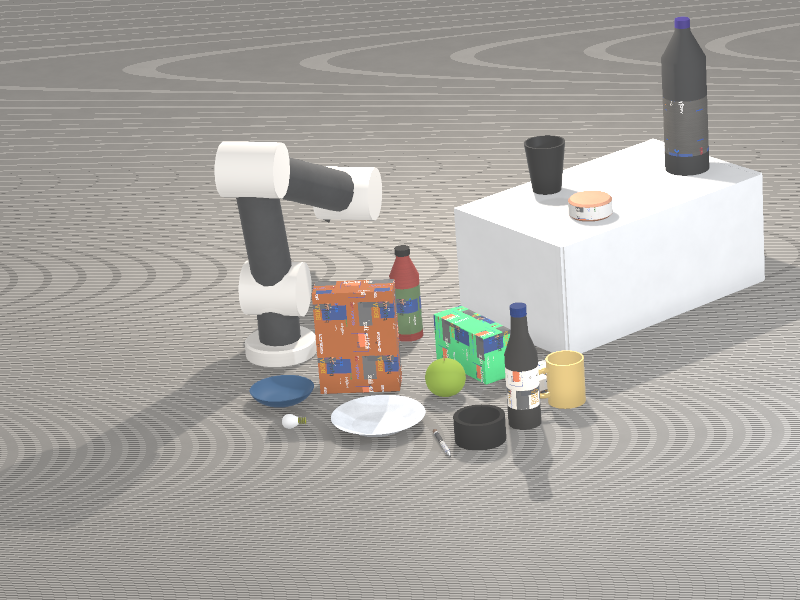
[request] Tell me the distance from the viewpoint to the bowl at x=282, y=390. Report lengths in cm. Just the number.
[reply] 535
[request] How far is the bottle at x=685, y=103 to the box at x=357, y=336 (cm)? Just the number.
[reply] 84
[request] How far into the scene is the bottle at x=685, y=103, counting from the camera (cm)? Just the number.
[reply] 557
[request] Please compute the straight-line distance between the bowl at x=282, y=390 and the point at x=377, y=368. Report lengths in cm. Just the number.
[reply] 19
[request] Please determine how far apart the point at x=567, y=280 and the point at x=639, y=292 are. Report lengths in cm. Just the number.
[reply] 20
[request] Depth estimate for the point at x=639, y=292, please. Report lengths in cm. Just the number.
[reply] 548
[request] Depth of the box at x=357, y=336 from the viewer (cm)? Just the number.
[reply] 528
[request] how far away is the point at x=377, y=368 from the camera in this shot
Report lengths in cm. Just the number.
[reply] 531
